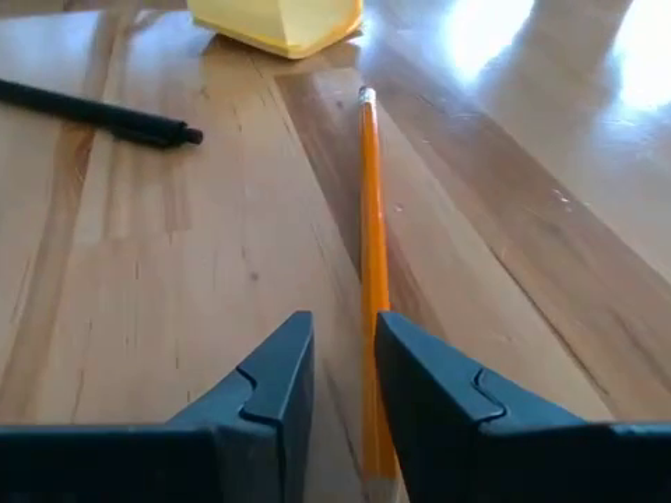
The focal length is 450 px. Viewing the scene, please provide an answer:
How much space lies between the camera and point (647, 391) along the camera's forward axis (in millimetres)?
101

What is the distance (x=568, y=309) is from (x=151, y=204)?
0.122 metres

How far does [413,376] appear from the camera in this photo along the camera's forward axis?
8.1 centimetres

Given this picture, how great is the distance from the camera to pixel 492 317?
11.3 cm

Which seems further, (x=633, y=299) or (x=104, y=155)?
(x=104, y=155)

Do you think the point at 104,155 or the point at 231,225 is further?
the point at 104,155

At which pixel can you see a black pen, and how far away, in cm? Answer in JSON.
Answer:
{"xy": [81, 108], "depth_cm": 17.1}

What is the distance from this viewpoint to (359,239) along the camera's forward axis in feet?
0.435

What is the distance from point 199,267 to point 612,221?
12.1cm

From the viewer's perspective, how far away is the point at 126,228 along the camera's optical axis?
133 mm

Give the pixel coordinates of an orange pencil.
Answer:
[373,266]

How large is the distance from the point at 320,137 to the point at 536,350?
104 mm

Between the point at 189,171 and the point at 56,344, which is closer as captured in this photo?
the point at 56,344

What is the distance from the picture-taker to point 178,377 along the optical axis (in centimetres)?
9.8

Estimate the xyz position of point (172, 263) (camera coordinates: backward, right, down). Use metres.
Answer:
(-0.123, -0.045, 0.003)

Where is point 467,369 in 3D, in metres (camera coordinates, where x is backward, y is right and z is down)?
(-0.076, 0.022, 0.019)

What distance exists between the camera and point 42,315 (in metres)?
0.108

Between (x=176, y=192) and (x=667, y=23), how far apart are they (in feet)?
0.892

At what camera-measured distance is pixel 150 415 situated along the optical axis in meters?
0.094
